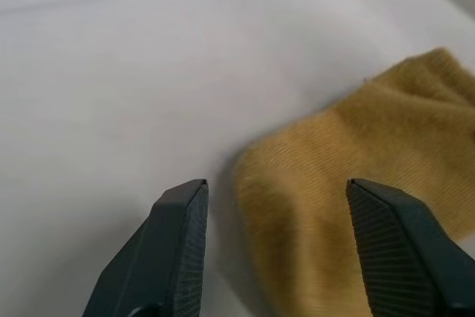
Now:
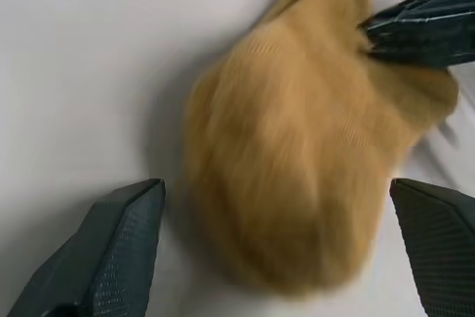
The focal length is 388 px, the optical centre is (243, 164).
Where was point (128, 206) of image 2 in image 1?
on the gripper
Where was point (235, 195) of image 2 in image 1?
moved
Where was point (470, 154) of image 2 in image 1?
out of view
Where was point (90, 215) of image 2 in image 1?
on the gripper
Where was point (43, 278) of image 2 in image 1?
on the gripper
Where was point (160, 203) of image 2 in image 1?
on the gripper
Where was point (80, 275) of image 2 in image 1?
on the gripper
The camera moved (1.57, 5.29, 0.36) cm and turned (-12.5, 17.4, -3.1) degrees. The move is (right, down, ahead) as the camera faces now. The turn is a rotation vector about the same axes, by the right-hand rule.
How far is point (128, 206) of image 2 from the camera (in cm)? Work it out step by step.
Same point in image 1: it moves with the camera, so can't triangulate
Estimated depth ~ 7.9 cm
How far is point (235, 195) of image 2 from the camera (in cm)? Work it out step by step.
Same point in image 1: it moved, so can't triangulate
Estimated depth ~ 9.8 cm
